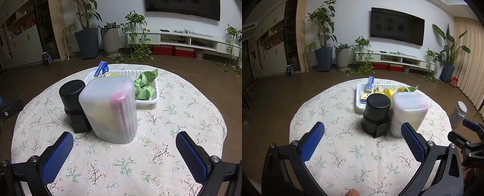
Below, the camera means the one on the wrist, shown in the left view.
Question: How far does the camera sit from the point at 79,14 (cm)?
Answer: 168.2 cm.

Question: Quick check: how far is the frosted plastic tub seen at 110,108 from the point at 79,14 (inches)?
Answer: 85.6 in.

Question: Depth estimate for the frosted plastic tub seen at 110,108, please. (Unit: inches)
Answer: 8.2 in.

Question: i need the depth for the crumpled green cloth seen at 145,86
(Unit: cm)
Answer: 34.7 cm.

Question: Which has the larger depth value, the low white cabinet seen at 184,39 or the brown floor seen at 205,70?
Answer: The low white cabinet.

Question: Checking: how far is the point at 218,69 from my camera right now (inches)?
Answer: 55.5 in.

